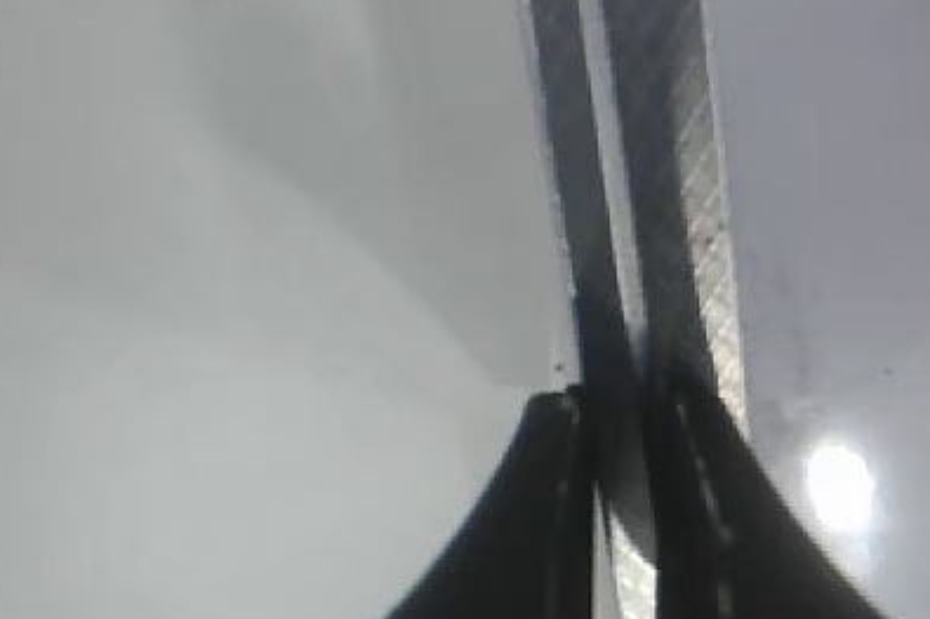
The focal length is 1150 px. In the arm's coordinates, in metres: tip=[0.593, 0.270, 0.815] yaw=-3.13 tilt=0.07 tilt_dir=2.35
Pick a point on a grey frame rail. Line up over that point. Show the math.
Grey frame rail: at (606, 8)
Where the gripper would land: (615, 359)
Error right in the image: about -0.002 m
Error up in the image: about 0.043 m
Image right, in the arm's axes = (cos(yaw), sin(yaw)) = (cos(-3.13), sin(-3.13)) = (-1.000, -0.012)
Image up, in the arm's axes = (-sin(yaw), cos(yaw)) = (0.012, -1.000)
Move = error right * image right + error up * image up = -0.002 * (-1.000, -0.012) + 0.043 * (0.012, -1.000) = (0.003, -0.043) m
New position = tip + move = (0.593, 0.270) + (0.003, -0.043) = (0.596, 0.227) m
Distance to move = sqrt(0.003^2 + (-0.043)^2) = 0.043 m
Already lined up (within 0.02 m)? 0.043 >= 0.02, so no
